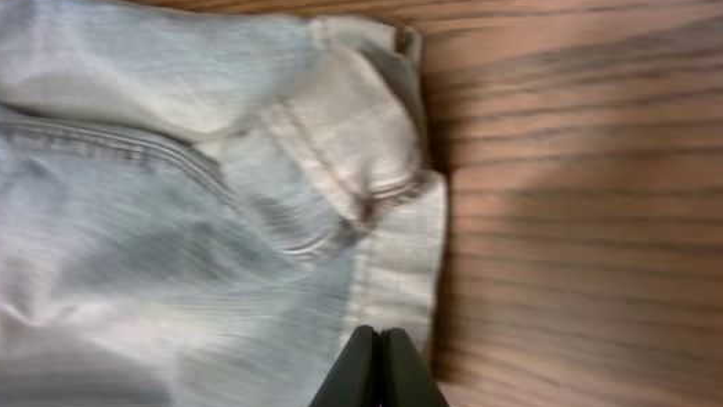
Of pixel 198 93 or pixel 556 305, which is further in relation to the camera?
pixel 198 93

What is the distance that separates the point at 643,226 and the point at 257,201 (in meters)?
0.135

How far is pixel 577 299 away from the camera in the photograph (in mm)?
154

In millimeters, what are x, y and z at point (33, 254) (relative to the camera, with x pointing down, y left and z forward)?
(28, 185, 260)

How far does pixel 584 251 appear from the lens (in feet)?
0.489

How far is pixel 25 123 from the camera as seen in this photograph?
0.249 m

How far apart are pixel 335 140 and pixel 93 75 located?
150 mm

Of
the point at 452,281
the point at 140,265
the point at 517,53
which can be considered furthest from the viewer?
the point at 140,265

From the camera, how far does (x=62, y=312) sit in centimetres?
25.6

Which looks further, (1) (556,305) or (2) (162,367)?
(2) (162,367)

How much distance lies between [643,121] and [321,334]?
14.6 cm

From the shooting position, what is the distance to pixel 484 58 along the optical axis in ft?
0.490

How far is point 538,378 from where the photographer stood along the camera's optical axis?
0.169 meters

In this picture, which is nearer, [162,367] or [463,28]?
[463,28]

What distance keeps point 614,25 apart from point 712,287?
0.085m

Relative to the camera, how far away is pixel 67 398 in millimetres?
265

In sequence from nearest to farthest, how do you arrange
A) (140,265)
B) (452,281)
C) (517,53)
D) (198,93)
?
(517,53), (452,281), (198,93), (140,265)

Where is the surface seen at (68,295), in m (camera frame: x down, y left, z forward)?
(0.049, 0.157, 0.247)

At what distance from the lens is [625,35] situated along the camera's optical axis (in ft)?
0.420

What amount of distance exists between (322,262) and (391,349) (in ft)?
0.352

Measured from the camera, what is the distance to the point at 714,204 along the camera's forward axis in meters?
0.128

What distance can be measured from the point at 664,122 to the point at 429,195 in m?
0.078

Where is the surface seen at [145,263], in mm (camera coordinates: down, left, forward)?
(30, 107, 229)
